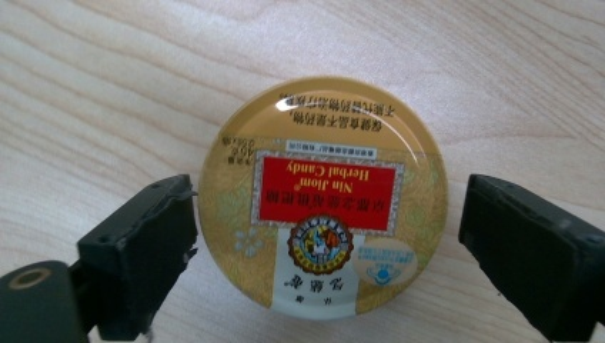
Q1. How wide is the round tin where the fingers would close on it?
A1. 68 millimetres

